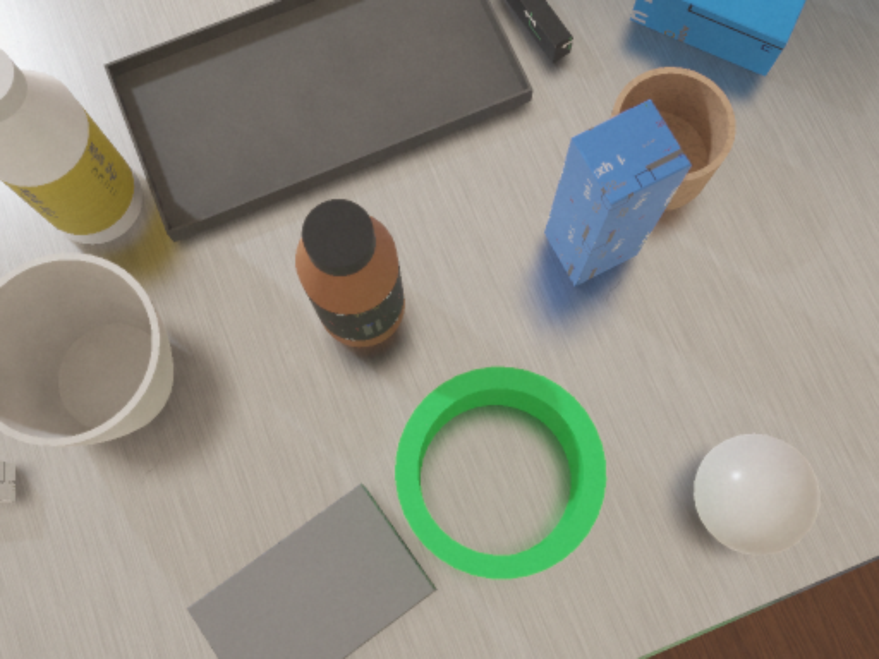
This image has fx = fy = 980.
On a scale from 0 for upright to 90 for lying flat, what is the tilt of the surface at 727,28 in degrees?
approx. 1 deg
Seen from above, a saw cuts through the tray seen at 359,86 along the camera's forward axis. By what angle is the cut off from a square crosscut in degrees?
approx. 23 deg
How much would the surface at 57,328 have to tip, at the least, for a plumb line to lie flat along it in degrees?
approx. 13 deg
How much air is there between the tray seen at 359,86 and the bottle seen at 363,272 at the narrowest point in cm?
approx. 4.9cm
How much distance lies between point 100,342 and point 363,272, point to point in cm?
approx. 17.2cm
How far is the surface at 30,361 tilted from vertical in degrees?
approx. 13 deg
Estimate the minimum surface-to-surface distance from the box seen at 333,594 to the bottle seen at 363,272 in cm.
approx. 7.3cm
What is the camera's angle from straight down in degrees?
approx. 14 deg
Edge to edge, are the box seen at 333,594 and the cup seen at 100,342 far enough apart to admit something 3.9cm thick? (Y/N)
Y
